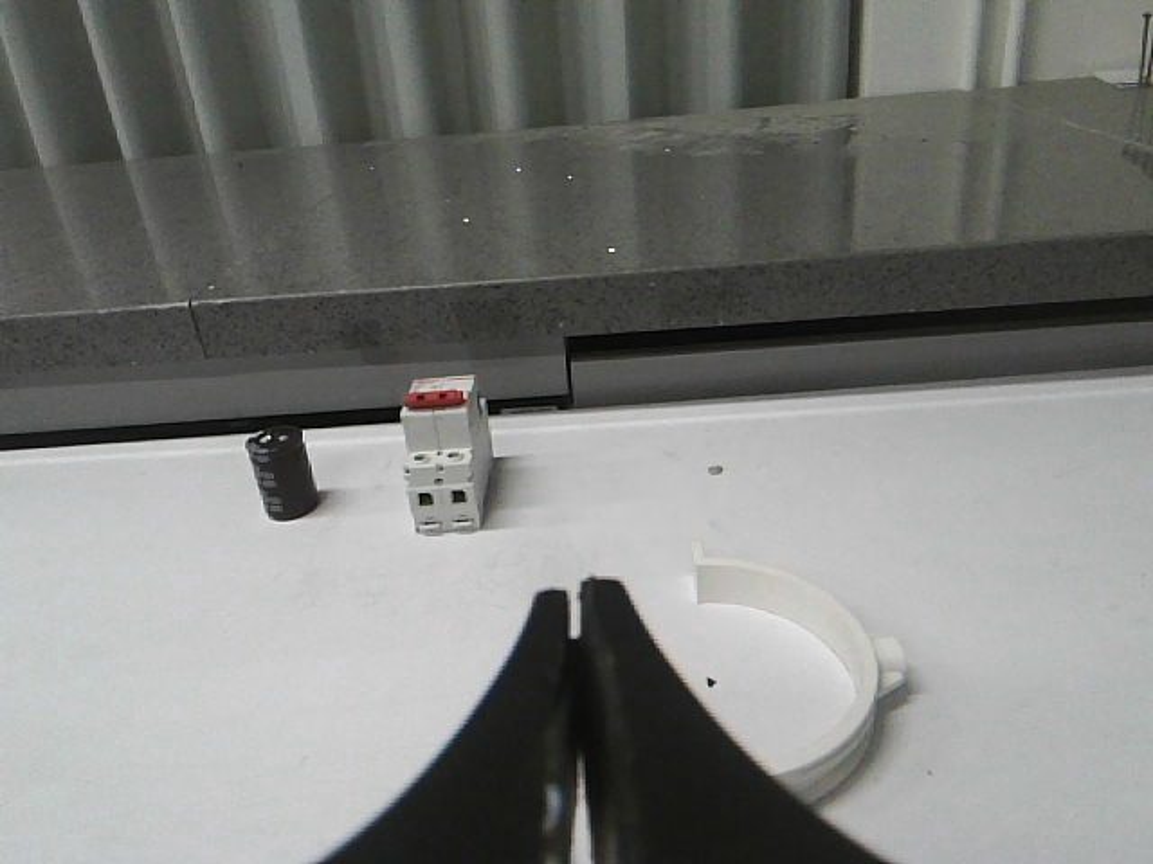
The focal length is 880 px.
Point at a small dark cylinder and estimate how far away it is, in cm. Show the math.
Position in the image: (278, 454)
Endpoints: (271, 429), (293, 516)
Size in pixels = √((293 - 271)² + (516 - 429)²) = 90 px
Physical size ≈ 5.1 cm
Distance = focal length · physical size / size in pixels = 880 · 5.1 / 90 = 49.9 cm
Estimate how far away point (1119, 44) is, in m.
1.001
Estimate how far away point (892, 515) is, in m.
0.453
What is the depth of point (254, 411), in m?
0.599
